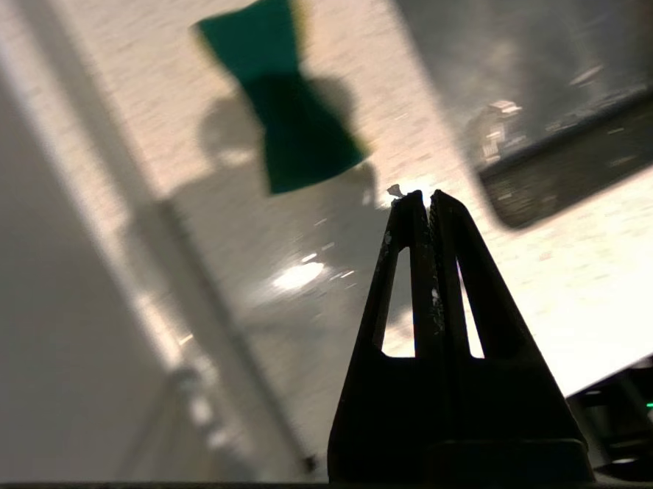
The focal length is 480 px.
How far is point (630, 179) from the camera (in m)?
0.263
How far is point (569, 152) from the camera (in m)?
0.409
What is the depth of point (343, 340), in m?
0.267
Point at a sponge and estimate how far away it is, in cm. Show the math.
Position in the image: (283, 99)
Endpoints: (244, 8), (320, 181)
Span in pixels = √((320 − 244)² + (181 − 8)²) = 189 px
Physical span ≈ 9.7 cm
Distance = focal length × physical span ÷ span in pixels = 480 × 9.7 ÷ 189 = 24.6 cm
